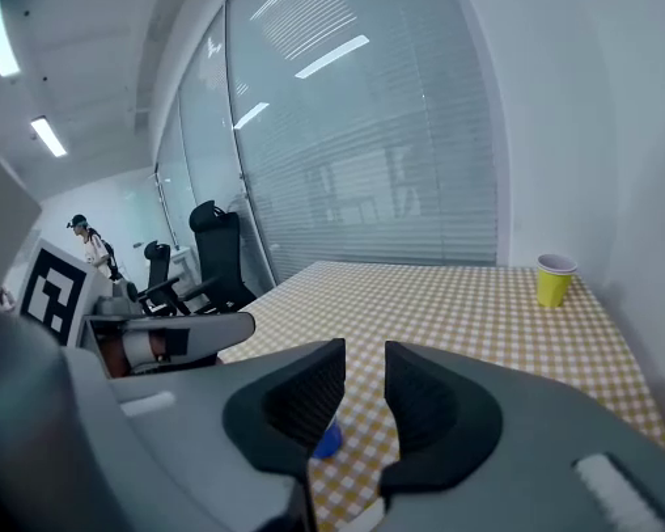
Tell me the distance from the viewpoint to the point at (456, 266).
Answer: Around 48.7 centimetres.
From this vantage point, how far off is the point at (409, 190)?
Answer: Around 48.9 centimetres.
How far away does the point at (360, 243) sit from the point where this was shot?
Answer: Around 66.9 centimetres.
Estimate how far from the lens the point at (494, 328) is.
Answer: Around 24.6 centimetres.
How far away from the viewer does the point at (378, 287) sit?
Answer: Around 46.9 centimetres.
I'm trying to figure out if the point at (428, 102) or the point at (344, 119) is closer to the camera. Which?
Answer: The point at (428, 102).
